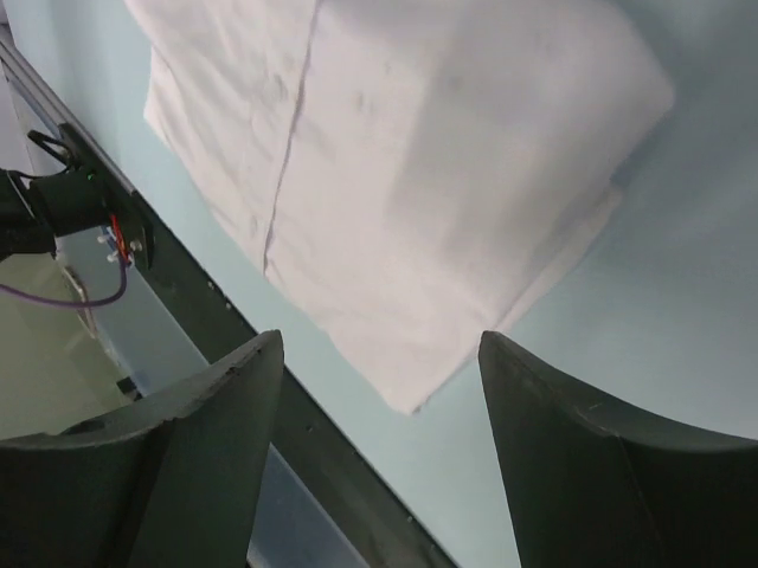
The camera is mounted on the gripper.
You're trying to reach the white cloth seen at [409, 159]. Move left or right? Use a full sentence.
Relative to the gripper, the white cloth seen at [409, 159] is on the right.
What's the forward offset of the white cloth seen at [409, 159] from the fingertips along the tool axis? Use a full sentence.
In the pointing direction, the distance still to close between the jaws and the white cloth seen at [409, 159] is 7.1 centimetres.
